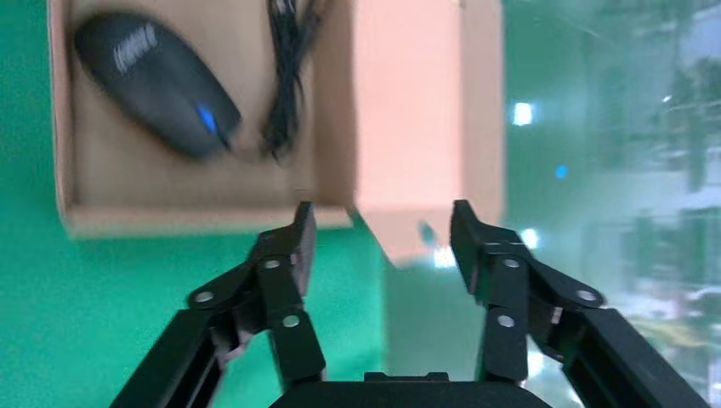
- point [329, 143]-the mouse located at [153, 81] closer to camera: The mouse located at [153, 81].
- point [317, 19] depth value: 284 millimetres.
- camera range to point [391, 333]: 349 millimetres.
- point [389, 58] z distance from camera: 289 millimetres.
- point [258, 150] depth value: 273 millimetres.
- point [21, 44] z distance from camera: 201 millimetres.
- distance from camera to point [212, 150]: 230 millimetres.
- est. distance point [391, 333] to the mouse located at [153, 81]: 277 millimetres.
